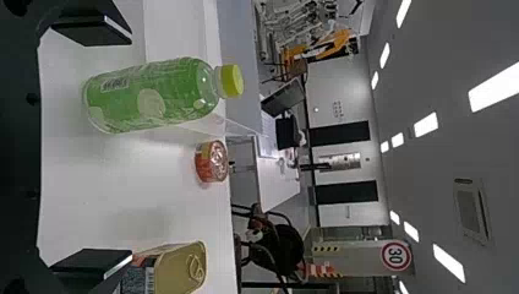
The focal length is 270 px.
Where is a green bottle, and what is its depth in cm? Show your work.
Location: (156, 94)
Opposite edges: (159, 63), (169, 124)
Size in the image = sqrt((169 - 159)^2 + (124 - 63)^2) = 62 px
Physical size: about 5.9 cm
Depth = focal length * physical size / size in the image = 270 * 5.9 / 62 = 25.7 cm
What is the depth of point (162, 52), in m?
0.357
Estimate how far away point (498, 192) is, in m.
2.937
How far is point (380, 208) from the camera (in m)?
7.831
